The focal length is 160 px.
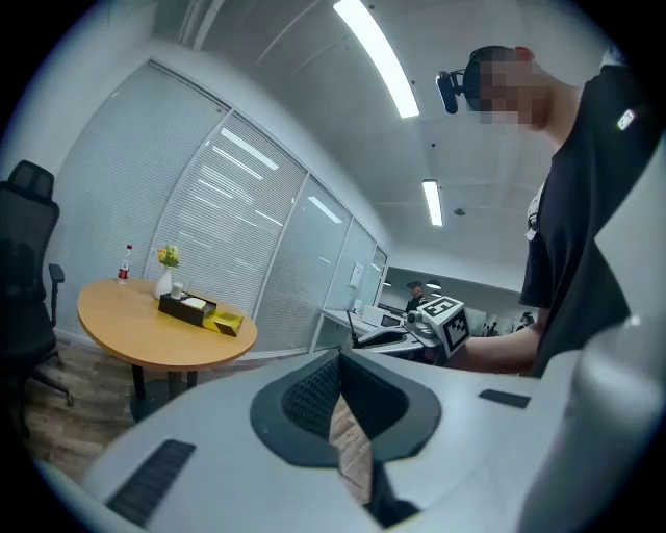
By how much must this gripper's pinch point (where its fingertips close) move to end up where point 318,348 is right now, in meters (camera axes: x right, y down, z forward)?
(-0.271, 1.302, 2.357)

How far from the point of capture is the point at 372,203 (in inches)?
122.60

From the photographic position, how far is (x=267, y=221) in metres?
1.557

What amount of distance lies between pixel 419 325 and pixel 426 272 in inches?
157.82

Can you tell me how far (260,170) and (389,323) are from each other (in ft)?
8.003

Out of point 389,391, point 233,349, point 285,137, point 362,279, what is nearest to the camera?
point 389,391

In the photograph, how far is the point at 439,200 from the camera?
6.775ft

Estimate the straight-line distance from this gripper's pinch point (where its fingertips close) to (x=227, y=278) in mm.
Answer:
1593

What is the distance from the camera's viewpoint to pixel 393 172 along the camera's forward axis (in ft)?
8.286

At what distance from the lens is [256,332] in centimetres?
83.4

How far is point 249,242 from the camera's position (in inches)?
56.76

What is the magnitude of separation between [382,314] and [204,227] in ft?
7.653

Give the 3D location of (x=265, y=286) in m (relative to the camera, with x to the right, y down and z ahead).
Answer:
(-0.762, 0.211, 1.653)

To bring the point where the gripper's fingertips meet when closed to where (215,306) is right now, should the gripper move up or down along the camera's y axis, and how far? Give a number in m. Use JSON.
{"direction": "down", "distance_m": 0.177}

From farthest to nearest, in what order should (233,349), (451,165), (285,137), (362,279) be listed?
(362,279) > (451,165) > (285,137) > (233,349)

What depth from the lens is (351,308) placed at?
10.153 feet

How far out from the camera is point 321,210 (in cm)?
209.7

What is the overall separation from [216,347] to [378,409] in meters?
0.723

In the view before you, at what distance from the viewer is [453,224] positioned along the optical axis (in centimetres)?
316.9

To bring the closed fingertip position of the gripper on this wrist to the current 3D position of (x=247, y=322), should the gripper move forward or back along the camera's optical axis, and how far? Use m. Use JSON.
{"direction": "forward", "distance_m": 0.821}

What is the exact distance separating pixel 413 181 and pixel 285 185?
7.721 ft

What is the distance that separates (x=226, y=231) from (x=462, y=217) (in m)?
4.229

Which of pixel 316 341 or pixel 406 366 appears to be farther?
pixel 316 341

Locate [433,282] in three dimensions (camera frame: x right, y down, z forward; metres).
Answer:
(3.231, 0.485, 4.637)

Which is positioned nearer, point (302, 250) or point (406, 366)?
point (406, 366)

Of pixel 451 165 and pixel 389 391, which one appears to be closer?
pixel 389 391

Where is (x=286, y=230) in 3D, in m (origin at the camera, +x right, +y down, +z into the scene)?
(-0.554, -0.432, 1.748)
